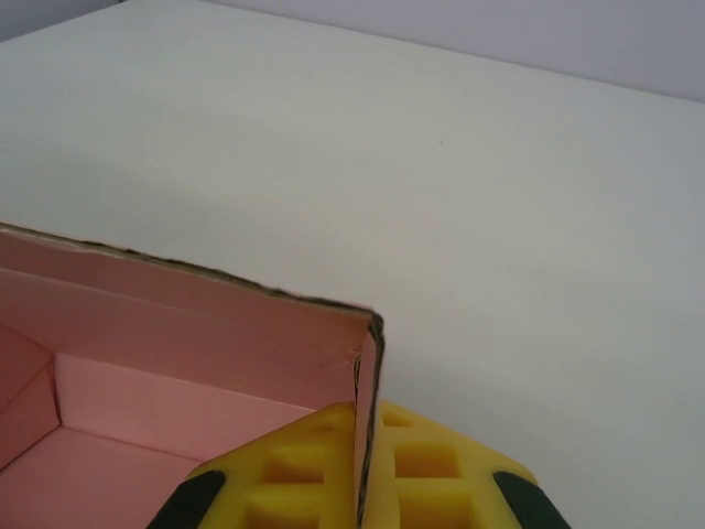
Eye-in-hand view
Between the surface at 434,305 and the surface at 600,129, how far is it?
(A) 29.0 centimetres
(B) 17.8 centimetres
A
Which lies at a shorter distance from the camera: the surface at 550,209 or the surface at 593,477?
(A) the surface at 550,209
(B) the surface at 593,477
B
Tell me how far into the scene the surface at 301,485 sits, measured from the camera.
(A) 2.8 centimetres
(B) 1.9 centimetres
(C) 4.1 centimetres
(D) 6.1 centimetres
D
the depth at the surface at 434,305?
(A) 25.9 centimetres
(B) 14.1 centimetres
A
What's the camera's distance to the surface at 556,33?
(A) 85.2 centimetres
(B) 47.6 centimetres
B
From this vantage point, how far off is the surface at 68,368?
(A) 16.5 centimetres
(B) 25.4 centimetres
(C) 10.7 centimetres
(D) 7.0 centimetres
A
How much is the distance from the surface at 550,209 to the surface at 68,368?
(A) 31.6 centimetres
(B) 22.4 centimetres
A
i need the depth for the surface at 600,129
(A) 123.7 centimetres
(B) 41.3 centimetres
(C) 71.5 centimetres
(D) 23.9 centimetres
B
